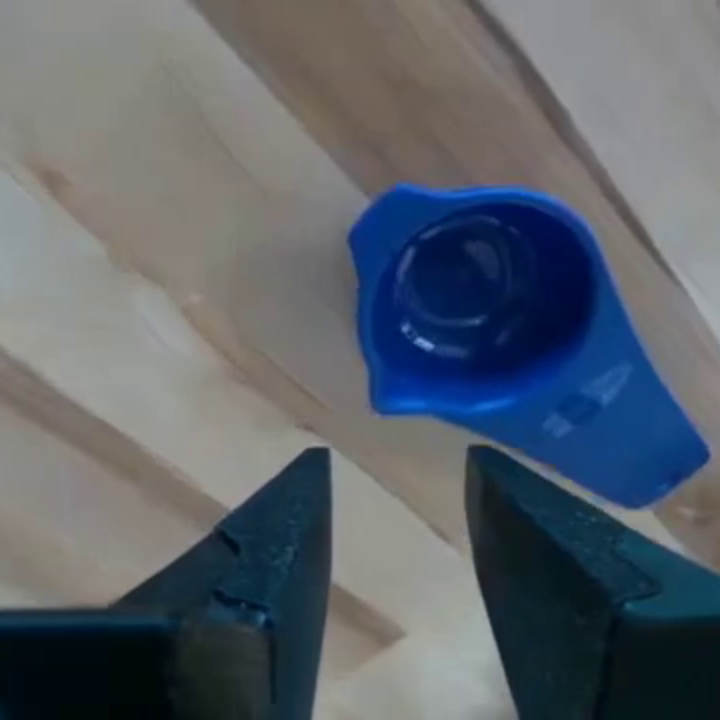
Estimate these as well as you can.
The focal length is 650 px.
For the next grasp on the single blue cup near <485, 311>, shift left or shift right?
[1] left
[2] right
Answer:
2
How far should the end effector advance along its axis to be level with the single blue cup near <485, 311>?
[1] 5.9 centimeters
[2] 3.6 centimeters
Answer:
1
